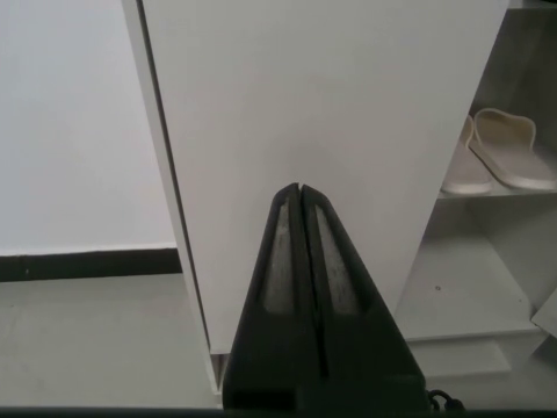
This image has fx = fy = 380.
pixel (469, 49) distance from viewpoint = 22.9 cm
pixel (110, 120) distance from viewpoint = 48.8 cm
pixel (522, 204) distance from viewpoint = 50.1 cm
